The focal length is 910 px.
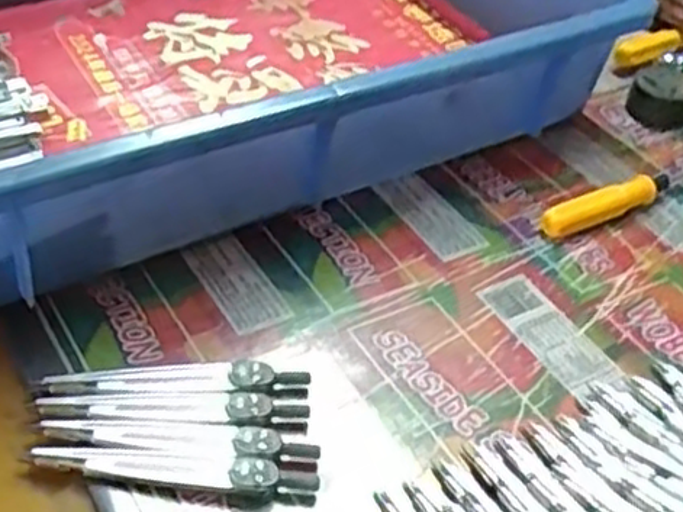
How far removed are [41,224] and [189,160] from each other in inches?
2.62

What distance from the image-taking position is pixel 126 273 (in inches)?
16.46

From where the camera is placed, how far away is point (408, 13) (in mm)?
629

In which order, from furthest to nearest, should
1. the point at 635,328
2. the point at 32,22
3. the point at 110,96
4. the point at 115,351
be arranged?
the point at 32,22 → the point at 110,96 → the point at 635,328 → the point at 115,351

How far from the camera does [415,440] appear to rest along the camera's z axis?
37.1 centimetres

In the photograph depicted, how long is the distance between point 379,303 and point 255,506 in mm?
124

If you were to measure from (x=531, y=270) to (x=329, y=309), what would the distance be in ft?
0.345

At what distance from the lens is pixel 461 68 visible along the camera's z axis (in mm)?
444

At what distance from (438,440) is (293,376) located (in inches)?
2.57

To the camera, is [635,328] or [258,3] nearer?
[635,328]

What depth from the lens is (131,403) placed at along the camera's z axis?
358mm

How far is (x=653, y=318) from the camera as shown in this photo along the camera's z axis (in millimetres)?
440

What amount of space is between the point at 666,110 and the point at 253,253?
0.921ft

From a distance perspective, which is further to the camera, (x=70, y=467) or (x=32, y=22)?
(x=32, y=22)

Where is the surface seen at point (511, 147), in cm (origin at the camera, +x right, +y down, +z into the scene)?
(9.5, -6.0, 52.7)

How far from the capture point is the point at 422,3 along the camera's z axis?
639mm

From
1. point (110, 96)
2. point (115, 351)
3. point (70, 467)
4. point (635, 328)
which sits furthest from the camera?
point (110, 96)

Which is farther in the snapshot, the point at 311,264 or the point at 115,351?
the point at 311,264

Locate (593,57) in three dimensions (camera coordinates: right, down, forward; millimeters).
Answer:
(134, -106, 511)

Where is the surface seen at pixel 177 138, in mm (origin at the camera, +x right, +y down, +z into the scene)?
(-67, -48, 372)

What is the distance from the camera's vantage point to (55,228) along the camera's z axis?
0.375 metres

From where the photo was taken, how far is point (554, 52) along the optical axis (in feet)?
1.582

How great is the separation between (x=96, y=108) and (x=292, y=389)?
228mm
